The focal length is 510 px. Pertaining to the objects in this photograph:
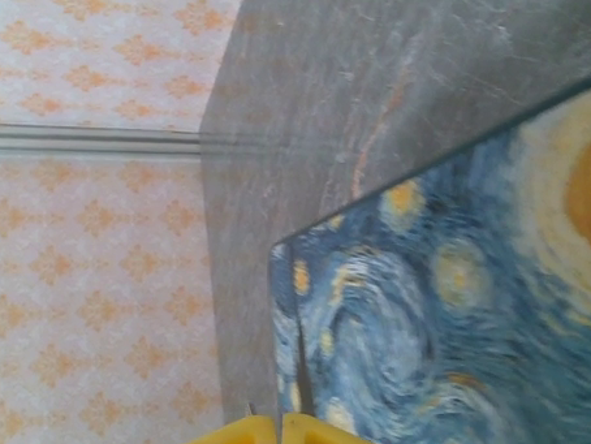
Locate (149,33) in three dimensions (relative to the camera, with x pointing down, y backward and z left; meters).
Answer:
(-0.215, -0.585, 0.167)

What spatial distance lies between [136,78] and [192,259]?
10.95 inches

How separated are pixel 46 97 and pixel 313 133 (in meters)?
0.48

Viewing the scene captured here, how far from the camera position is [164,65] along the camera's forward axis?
0.65 metres

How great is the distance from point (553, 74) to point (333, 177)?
17.2cm

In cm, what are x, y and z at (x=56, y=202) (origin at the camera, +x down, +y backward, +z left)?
(-2.9, -74.7, 35.5)

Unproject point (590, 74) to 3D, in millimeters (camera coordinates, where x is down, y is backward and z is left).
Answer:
(-44, -158, -89)

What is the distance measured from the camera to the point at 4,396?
25.50 inches

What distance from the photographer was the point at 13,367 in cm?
66.2

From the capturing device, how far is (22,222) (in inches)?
28.48

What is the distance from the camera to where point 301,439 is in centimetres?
7.9

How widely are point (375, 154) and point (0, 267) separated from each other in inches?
24.61

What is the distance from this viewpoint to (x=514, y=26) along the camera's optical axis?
18.6cm

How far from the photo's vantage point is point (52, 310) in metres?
0.70

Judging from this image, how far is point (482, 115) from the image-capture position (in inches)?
7.94

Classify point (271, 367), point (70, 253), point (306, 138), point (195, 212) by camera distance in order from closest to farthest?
point (306, 138), point (271, 367), point (70, 253), point (195, 212)

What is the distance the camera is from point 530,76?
0.589ft

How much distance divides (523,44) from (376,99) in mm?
102

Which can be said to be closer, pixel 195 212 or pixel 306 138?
pixel 306 138

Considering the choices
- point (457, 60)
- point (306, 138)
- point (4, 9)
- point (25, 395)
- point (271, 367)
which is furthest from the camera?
point (25, 395)

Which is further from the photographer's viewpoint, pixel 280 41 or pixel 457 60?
pixel 280 41

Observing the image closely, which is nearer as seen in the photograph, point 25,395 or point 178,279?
point 25,395

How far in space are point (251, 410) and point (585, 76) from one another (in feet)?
1.51
